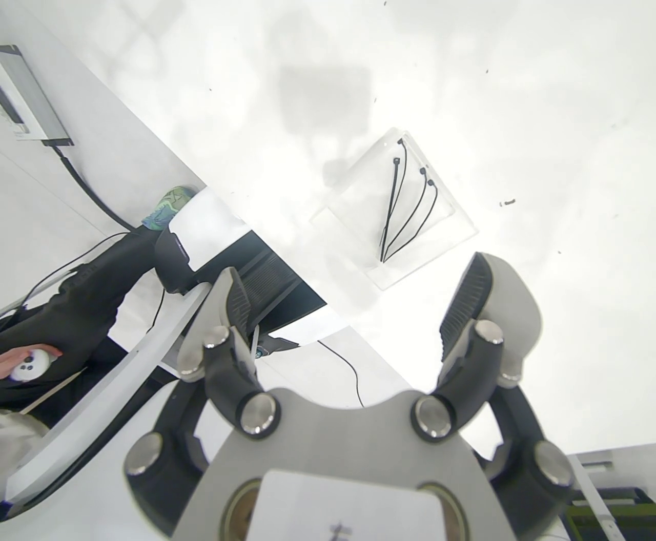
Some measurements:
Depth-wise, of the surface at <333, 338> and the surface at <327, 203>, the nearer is the surface at <327, 203>.
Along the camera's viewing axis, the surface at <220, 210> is 22.7 inches out.
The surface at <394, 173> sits 7.5 inches from the camera.
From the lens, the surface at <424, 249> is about 9.0 inches away.
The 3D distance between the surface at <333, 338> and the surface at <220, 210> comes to 38.8 inches.
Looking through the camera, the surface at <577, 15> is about 5.4 inches away.
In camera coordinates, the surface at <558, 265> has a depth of 8.8 inches.
